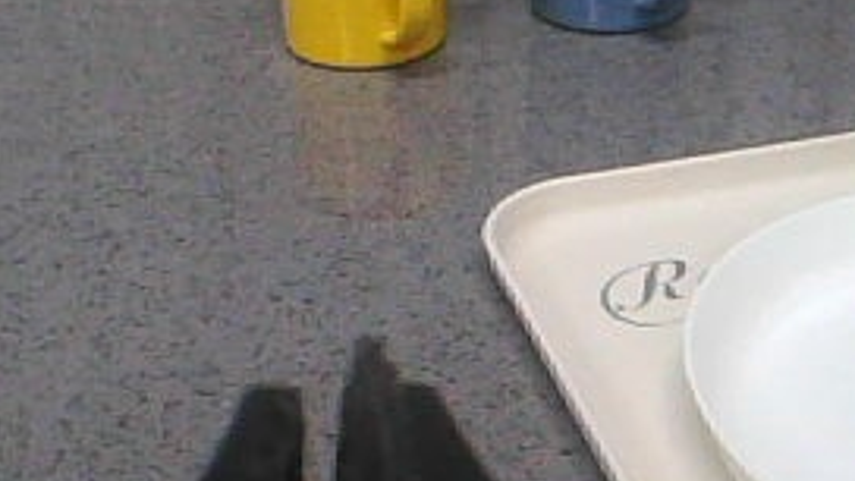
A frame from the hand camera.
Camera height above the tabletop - 24.8 centimeters.
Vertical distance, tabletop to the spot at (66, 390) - 0.0 centimeters.
